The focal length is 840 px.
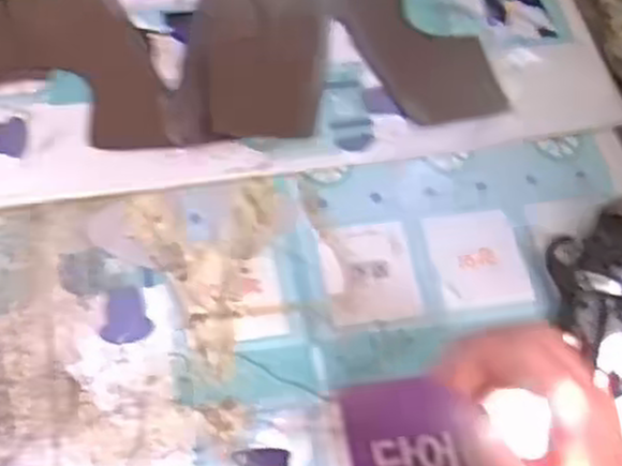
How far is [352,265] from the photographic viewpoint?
520 mm

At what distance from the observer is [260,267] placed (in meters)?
0.510

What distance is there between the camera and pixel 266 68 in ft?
1.858

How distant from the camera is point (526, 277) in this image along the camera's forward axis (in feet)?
1.711

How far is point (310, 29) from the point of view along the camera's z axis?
1.920 feet

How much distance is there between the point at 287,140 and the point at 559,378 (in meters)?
0.237

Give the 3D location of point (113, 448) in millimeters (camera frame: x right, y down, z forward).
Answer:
(-107, 116, 453)

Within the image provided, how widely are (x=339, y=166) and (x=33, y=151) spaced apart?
7.67 inches

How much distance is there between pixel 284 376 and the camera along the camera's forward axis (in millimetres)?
483

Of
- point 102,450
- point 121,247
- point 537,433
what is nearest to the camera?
point 537,433

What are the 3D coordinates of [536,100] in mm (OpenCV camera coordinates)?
(151, -90, 578)

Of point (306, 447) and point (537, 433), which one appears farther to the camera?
point (306, 447)

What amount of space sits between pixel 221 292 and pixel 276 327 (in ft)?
0.125

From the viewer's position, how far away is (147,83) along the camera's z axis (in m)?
0.552

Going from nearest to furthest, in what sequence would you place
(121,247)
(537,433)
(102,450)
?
(537,433) → (102,450) → (121,247)

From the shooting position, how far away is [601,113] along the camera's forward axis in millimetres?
576

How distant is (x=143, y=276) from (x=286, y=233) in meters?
0.092

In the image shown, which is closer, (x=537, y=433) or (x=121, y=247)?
(x=537, y=433)

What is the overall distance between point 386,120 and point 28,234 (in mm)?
242

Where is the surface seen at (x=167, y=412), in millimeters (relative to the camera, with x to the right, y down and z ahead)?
(-80, 100, 466)

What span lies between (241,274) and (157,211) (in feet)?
0.217

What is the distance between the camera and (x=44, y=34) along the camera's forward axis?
1.821ft
